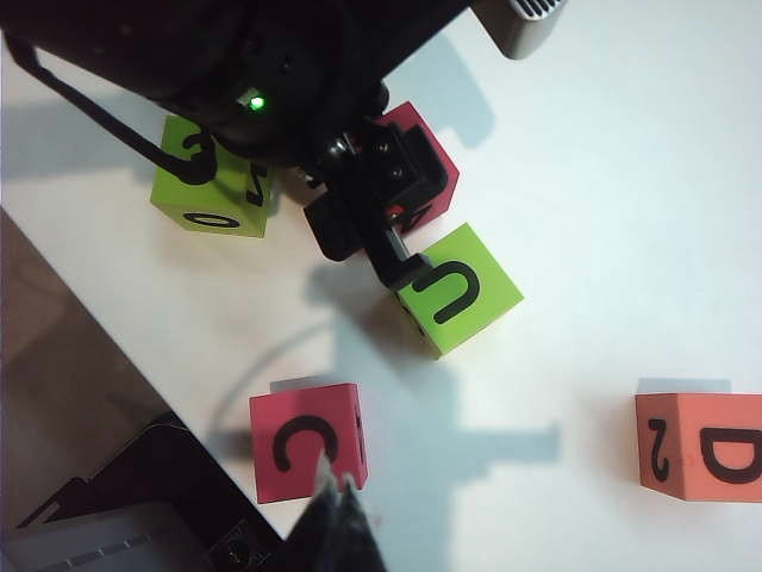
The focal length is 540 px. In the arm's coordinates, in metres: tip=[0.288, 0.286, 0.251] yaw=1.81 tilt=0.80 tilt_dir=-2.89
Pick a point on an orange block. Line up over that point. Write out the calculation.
Orange block: at (699, 440)
Spot straight below the gripper: (381, 445)
Offset right in the picture ~ 0.153 m
Offset up in the picture ~ 0.008 m
Picture right, in the arm's axes = (cos(yaw), sin(yaw)) = (cos(1.81), sin(1.81)) = (-0.237, 0.972)
Picture up, in the arm's axes = (-sin(yaw), cos(yaw)) = (-0.972, -0.237)
Move = offset right * picture right + offset up * picture up = 0.153 * (-0.237, 0.972) + 0.008 * (-0.972, -0.237) = (-0.044, 0.147) m
Goal = tip + move = (0.288, 0.286) + (-0.044, 0.147) = (0.244, 0.433) m
Length of the move = sqrt((-0.044)**2 + 0.147**2) = 0.153 m
Already lined up (within 0.02 m)? 0.153 >= 0.02, so no
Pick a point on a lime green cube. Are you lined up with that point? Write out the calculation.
Lime green cube: at (467, 291)
Spot straight below the gripper: (381, 445)
Offset right in the picture ~ 0.044 m
Offset up in the picture ~ 0.079 m
Picture right, in the arm's axes = (cos(yaw), sin(yaw)) = (cos(1.81), sin(1.81)) = (-0.237, 0.972)
Picture up, in the arm's axes = (-sin(yaw), cos(yaw)) = (-0.972, -0.237)
Move = offset right * picture right + offset up * picture up = 0.044 * (-0.237, 0.972) + 0.079 * (-0.972, -0.237) = (-0.087, 0.024) m
Goal = tip + move = (0.288, 0.286) + (-0.087, 0.024) = (0.201, 0.310) m
Length of the move = sqrt((-0.087)**2 + 0.024**2) = 0.090 m
Lined up (within 0.02 m)? 0.090 >= 0.02, so no
